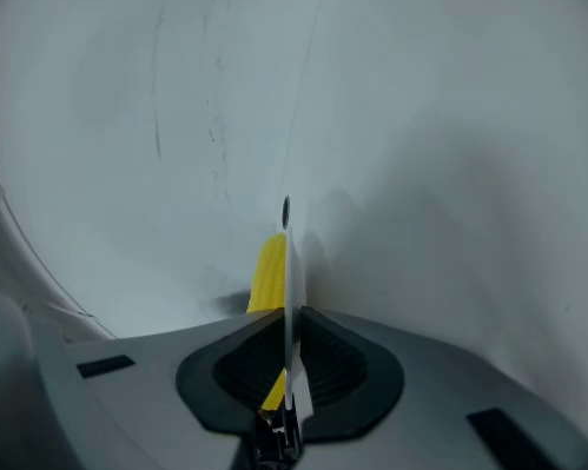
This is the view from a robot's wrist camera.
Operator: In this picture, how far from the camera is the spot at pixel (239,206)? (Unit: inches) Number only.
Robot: 18.6
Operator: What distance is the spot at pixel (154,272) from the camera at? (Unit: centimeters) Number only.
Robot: 61.9
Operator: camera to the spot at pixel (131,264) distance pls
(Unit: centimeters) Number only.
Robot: 57.4
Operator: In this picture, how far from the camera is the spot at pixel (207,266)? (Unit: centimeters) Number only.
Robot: 62.1
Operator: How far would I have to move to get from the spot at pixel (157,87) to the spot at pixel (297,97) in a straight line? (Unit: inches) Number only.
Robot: 12.0
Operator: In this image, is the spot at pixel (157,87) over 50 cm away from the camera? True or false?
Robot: False.
